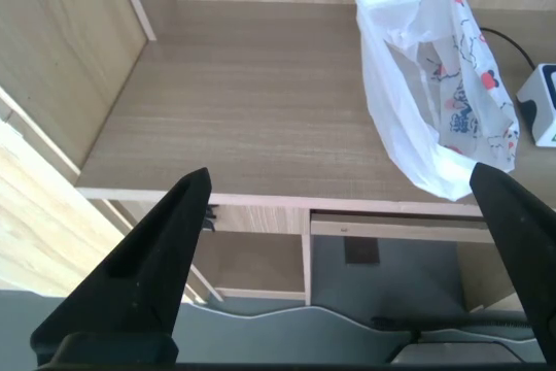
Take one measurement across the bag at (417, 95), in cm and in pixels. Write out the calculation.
Actual span ≈ 18.1 cm
Opposite edges: (370, 115), (495, 64)
Span in pixels = √((495 − 370)² + (115 − 64)²) = 135 px
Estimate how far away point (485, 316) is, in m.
1.017
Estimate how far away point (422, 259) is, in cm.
112.1
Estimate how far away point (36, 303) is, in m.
1.108
